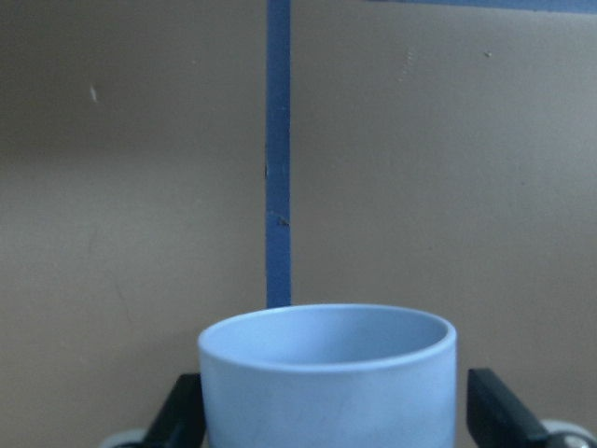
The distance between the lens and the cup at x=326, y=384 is 0.114 meters.
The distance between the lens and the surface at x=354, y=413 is 0.114 meters.
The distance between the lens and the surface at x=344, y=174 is 0.184 meters.
